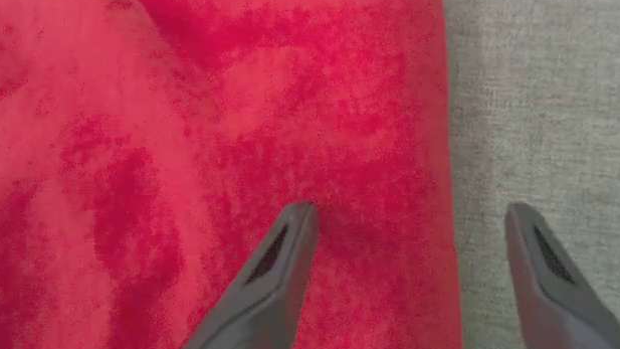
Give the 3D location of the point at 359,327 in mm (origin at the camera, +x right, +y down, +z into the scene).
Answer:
(12, 38, 124)

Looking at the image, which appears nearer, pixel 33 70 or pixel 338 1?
pixel 338 1

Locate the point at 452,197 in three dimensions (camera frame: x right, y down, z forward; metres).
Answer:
(0.039, 0.007, 0.133)

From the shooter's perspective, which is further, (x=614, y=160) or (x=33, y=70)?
(x=33, y=70)

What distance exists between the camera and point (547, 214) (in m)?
0.123

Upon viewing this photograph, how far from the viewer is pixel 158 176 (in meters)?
0.133

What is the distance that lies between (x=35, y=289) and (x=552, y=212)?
135 mm

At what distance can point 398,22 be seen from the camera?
0.119m

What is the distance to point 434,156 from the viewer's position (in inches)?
4.79

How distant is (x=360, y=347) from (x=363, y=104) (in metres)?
0.060

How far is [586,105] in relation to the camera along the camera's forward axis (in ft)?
0.400

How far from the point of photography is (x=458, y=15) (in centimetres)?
13.9

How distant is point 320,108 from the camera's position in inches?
4.94

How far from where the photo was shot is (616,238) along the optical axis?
0.378ft

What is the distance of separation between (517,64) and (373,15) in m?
0.045

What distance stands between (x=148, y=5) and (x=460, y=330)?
11.7 centimetres

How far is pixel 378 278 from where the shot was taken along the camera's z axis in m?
0.123

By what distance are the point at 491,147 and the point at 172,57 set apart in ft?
0.289

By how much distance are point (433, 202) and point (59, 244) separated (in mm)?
95

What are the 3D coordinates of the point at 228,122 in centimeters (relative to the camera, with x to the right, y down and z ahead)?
(-2.0, -1.3, 13.1)

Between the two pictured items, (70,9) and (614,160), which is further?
(70,9)
